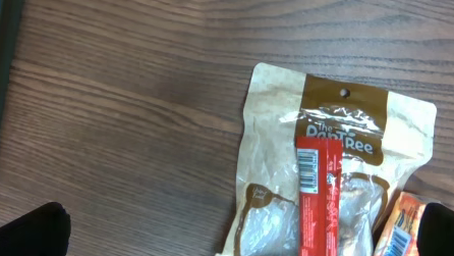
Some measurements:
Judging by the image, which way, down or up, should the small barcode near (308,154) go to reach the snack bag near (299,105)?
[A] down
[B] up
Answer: B
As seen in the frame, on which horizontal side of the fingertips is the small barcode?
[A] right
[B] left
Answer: A
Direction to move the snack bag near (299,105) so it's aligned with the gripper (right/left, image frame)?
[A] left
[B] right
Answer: A
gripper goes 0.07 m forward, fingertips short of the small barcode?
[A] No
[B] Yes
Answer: B
